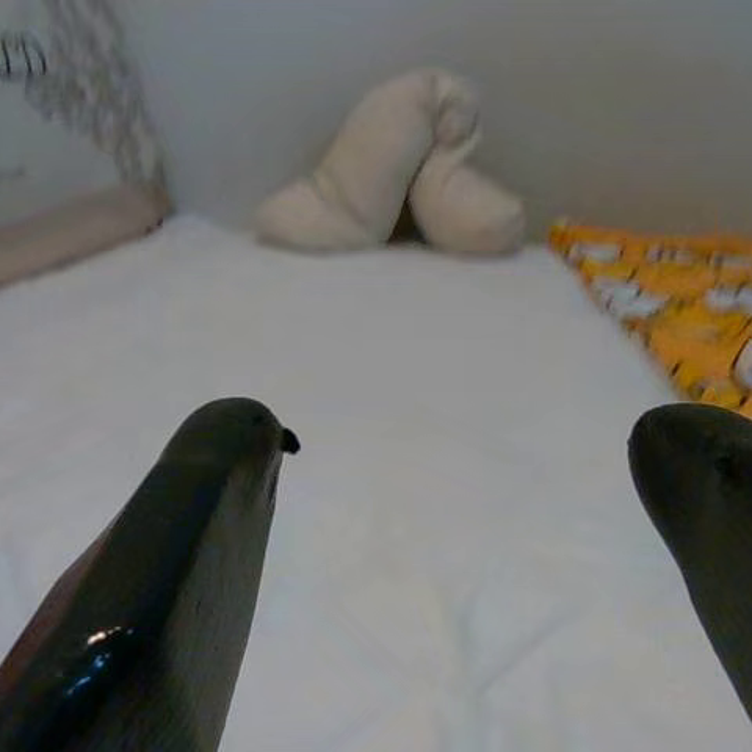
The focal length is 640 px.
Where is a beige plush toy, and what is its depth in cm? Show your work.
Position in the image: (381, 165)
Opposite edges: (390, 235), (393, 79)
Apparent size = sqrt((393 - 390)**2 + (235 - 79)**2) = 156 px
Actual size ~ 25.0 cm
Depth = focal length * actual size / apparent size = 640 * 25.0 / 156 = 102.6 cm
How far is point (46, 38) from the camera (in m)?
0.96
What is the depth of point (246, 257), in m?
0.98
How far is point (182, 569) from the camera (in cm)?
6.2
